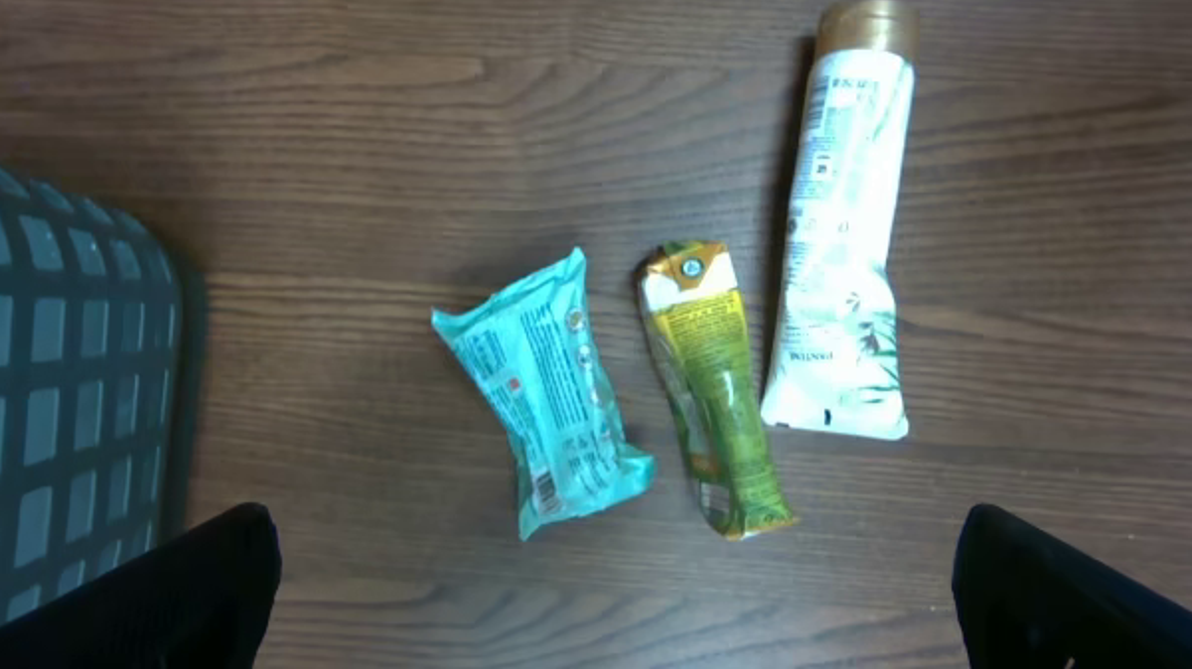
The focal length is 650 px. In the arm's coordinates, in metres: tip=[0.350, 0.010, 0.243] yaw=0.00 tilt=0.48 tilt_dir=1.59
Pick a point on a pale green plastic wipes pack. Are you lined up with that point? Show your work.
Pale green plastic wipes pack: at (519, 342)
Where the gripper would land: (605, 394)
Error right in the picture ≈ -0.043 m
Error up in the picture ≈ 0.024 m
Picture right, in the arm's axes = (cos(yaw), sin(yaw)) = (cos(0.00), sin(0.00)) = (1.000, 0.000)
Picture up, in the arm's axes = (-sin(yaw), cos(yaw)) = (0.000, 1.000)
Move = error right * picture right + error up * picture up = -0.043 * (1.000, 0.000) + 0.024 * (0.000, 1.000) = (-0.043, 0.024) m
New position = tip + move = (0.350, 0.010) + (-0.043, 0.024) = (0.307, 0.034) m
Length of the move = sqrt((-0.043)^2 + 0.024^2) = 0.049 m
Lined up (within 0.02 m)? 0.049 >= 0.02, so no
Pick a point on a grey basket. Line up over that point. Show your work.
Grey basket: at (74, 288)
Where the gripper would land: (605, 394)
Error right in the picture ≈ -0.201 m
Error up in the picture ≈ 0.044 m
Picture right, in the arm's axes = (cos(yaw), sin(yaw)) = (cos(0.00), sin(0.00)) = (1.000, 0.000)
Picture up, in the arm's axes = (-sin(yaw), cos(yaw)) = (0.000, 1.000)
Move = error right * picture right + error up * picture up = -0.201 * (1.000, 0.000) + 0.044 * (0.000, 1.000) = (-0.201, 0.044) m
New position = tip + move = (0.350, 0.010) + (-0.201, 0.044) = (0.149, 0.054) m
Length of the move = sqrt((-0.201)^2 + 0.044^2) = 0.206 m
Lined up already (within 0.02 m)? 0.206 >= 0.02, so no
